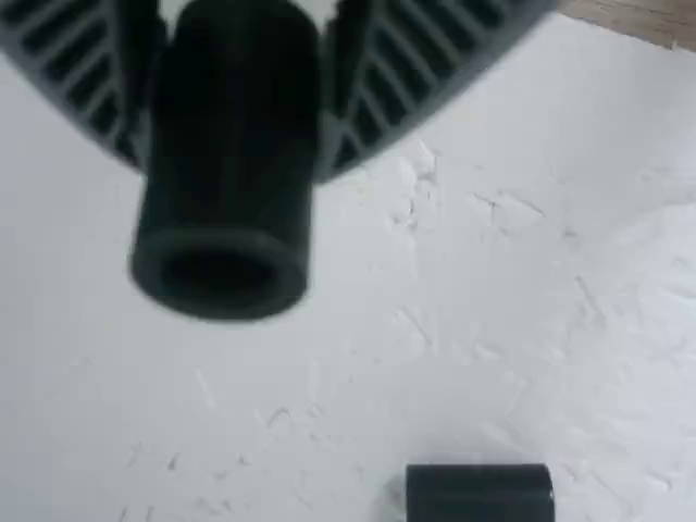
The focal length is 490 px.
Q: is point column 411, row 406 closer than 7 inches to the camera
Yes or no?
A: No.
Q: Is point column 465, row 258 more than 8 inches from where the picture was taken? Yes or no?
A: Yes.
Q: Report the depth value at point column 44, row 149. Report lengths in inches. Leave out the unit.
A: 9.9
